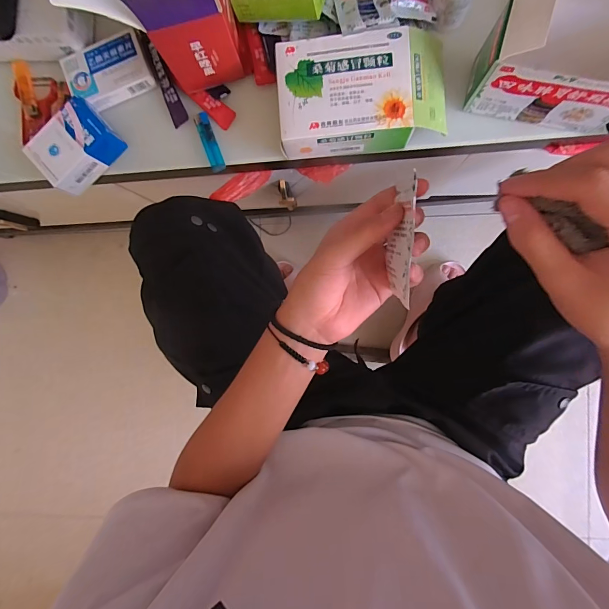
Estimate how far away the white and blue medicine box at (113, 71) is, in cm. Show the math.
Opposite edges: (69, 90), (144, 57)
Physical size ≈ 11.0 cm
Size in pixels = √((144 - 69)² + (90 - 57)²) = 82 px
Focal length ≈ 350 px
Depth = focal length · physical size / size in pixels = 350 · 11.0 / 82 = 47.0 cm
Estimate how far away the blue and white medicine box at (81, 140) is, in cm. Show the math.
Opposite edges: (45, 178), (103, 120)
Physical size ≈ 10.9 cm
Size in pixels = √((103 - 45)² + (178 - 120)²) = 82 px
Depth = focal length · physical size / size in pixels = 350 · 10.9 / 82 = 46.5 cm
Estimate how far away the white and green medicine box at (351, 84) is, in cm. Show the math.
Opposite edges: (277, 92), (444, 92)
Physical size ≈ 19.8 cm
Size in pixels = 444 - 277 = 167 px
Depth = focal length · physical size / size in pixels = 350 · 19.8 / 167 = 41.5 cm
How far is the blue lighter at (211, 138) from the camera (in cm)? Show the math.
Opposite edges: (198, 113), (220, 171)
Physical size ≈ 8.5 cm
Size in pixels = √((220 - 198)² + (171 - 113)²) = 62 px
Depth = focal length · physical size / size in pixels = 350 · 8.5 / 62 = 48.0 cm
